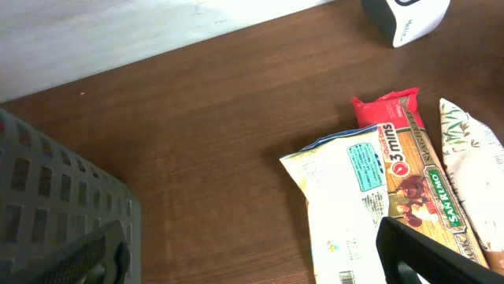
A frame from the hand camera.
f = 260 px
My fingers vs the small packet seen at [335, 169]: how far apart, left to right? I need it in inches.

4.1 inches right

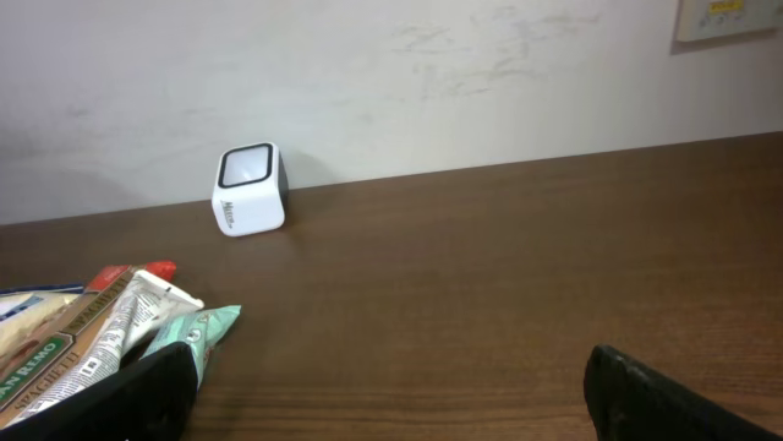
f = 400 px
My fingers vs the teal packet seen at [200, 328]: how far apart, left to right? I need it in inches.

6.1 inches left

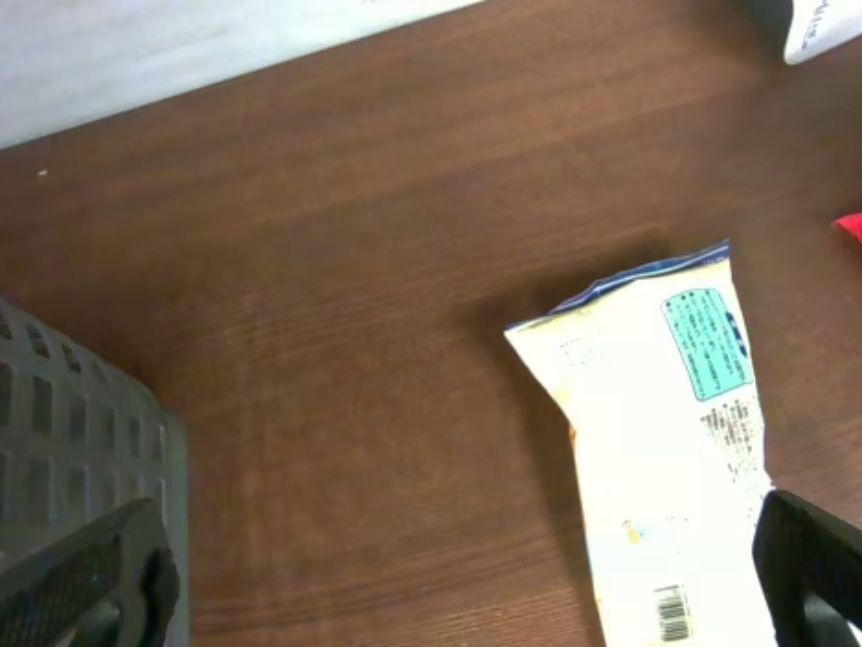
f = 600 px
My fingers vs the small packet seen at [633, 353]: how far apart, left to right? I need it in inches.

3.6 inches right

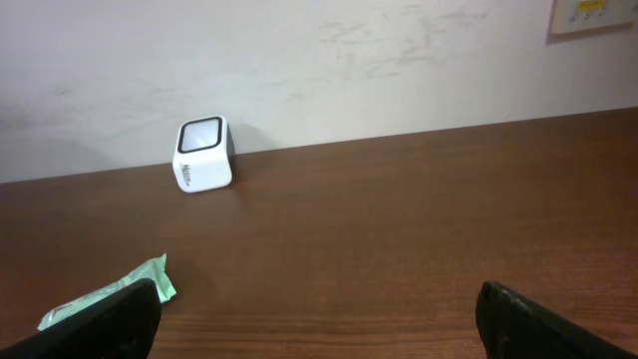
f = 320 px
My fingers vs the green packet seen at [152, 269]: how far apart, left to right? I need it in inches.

6.8 inches left

